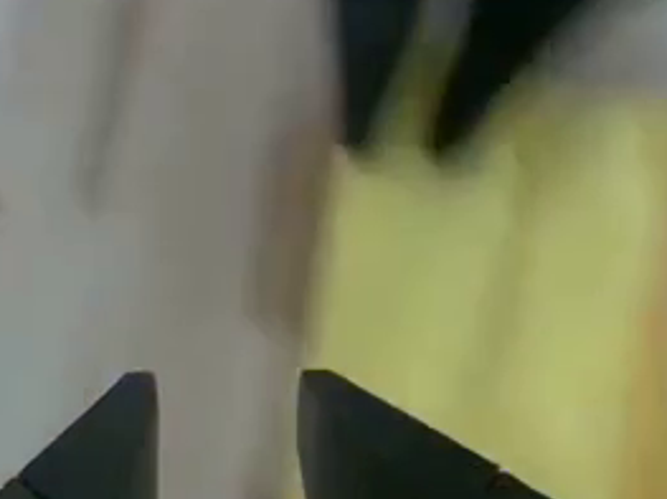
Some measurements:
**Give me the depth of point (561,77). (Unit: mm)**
about 281 millimeters

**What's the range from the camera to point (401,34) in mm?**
about 217 millimeters

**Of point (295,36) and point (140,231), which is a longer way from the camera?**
point (295,36)

